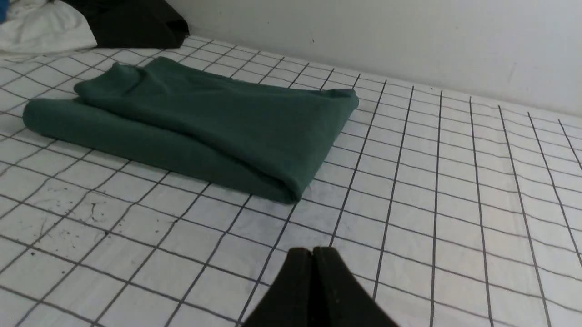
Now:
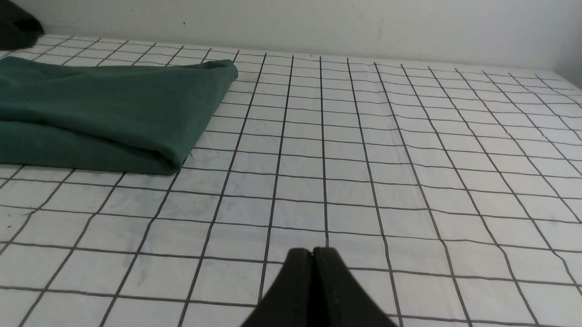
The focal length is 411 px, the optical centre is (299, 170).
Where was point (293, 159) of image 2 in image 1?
[404, 208]
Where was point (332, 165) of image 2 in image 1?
[443, 223]
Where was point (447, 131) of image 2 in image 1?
[572, 204]
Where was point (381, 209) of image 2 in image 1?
[491, 286]
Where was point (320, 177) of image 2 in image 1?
[430, 235]
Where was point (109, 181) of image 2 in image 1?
[238, 201]
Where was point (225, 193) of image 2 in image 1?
[337, 234]
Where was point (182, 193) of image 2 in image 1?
[298, 226]
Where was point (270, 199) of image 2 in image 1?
[378, 249]
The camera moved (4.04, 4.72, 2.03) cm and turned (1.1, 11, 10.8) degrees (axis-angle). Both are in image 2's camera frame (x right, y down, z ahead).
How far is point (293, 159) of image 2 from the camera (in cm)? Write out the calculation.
Match in image 1: (404, 208)
Lens distortion: small
Corrected for the turn = (404, 208) rotated by (-1.1, -11, -10.8) degrees = (329, 202)
Shift in y = 202 − 159 = 43 px
Pixels from centre = 202 − 170 = 32 px
Depth = (focal length × move down − pixels from centre × move ahead) / shift = (411 × 4.72 − 32 × 2.03) / 43 = (1939.92 − 64.96) / 43 = 1874.96 / 43 = 43.6 cm
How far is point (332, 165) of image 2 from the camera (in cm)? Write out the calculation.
Match in image 1: (443, 223)
Lens distortion: small
Corrected for the turn = (443, 223) rotated by (-1.1, -11, -10.8) degrees = (367, 209)
Shift in y = 209 − 165 = 44 px
Pixels from centre = 209 − 170 = 39 px
Depth = (focal length × move down − pixels from centre × move ahead) / shift = (411 × 4.72 − 39 × 2.03) / 44 = (1939.92 − 79.17) / 44 = 1860.75 / 44 = 42.3 cm
